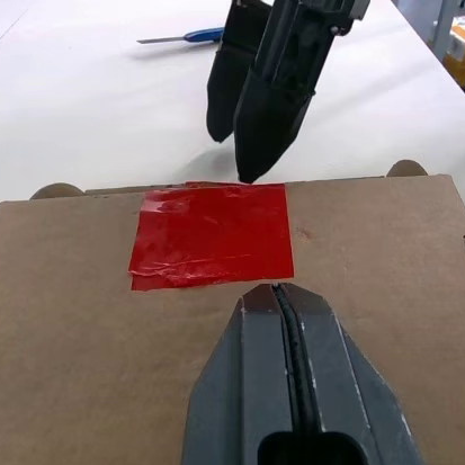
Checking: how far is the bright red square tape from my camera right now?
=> 12.6cm
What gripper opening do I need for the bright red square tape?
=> 4.3cm
